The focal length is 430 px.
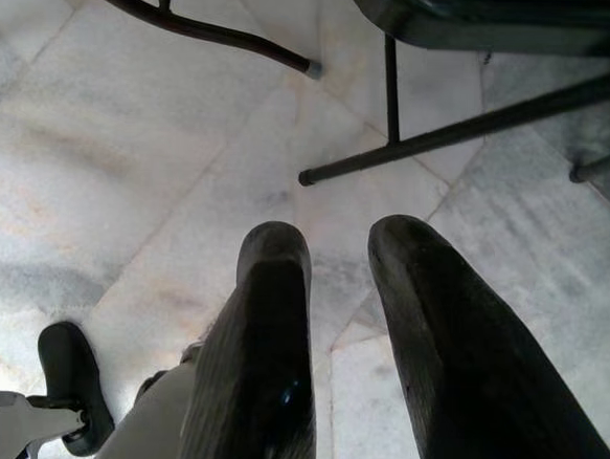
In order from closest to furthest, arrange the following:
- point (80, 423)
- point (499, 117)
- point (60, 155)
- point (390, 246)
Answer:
1. point (390, 246)
2. point (499, 117)
3. point (80, 423)
4. point (60, 155)

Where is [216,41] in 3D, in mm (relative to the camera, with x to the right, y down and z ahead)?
(-118, -250, 554)

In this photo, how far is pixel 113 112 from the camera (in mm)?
651

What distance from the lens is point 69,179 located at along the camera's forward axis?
0.642 metres

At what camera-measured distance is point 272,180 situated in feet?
2.160

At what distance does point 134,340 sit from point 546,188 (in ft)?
2.283

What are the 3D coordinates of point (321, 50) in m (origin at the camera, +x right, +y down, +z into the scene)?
(0.027, -0.287, 0.674)

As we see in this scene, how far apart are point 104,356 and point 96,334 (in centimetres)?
3.5

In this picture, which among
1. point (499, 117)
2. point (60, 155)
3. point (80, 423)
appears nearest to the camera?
point (499, 117)

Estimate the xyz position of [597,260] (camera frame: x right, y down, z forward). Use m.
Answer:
(0.478, 0.050, 0.697)

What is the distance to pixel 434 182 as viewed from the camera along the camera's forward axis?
679mm

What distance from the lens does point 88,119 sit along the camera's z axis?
2.127 feet

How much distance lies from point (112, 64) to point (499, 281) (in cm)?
70.8

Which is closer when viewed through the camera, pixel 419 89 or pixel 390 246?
pixel 390 246

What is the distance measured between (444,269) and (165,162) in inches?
25.02

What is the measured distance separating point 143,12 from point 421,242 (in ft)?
1.743

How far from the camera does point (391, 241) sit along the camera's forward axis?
8.8cm

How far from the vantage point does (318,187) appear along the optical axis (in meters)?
0.661

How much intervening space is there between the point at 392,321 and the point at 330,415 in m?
0.622

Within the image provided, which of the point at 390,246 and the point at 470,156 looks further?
the point at 470,156

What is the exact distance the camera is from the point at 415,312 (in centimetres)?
6.9

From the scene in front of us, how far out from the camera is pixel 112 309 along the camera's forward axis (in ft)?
2.070
